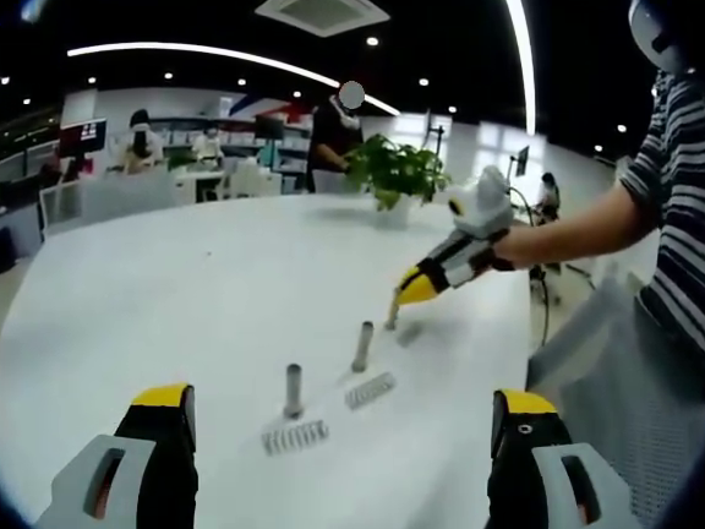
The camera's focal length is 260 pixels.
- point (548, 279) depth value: 303cm.
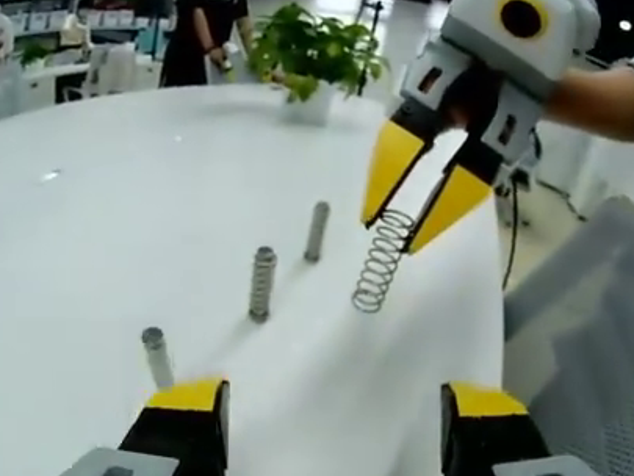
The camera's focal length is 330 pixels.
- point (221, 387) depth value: 10cm.
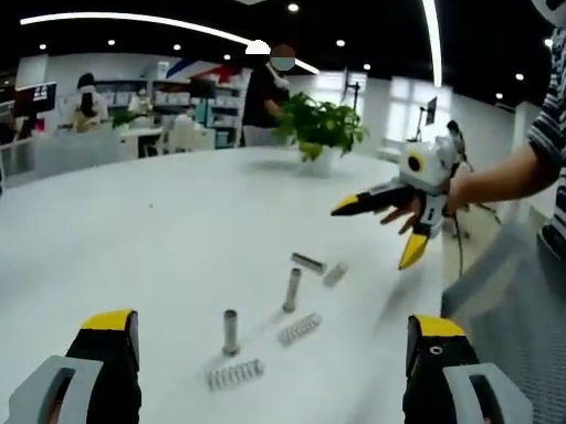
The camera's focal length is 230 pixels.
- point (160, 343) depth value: 18cm.
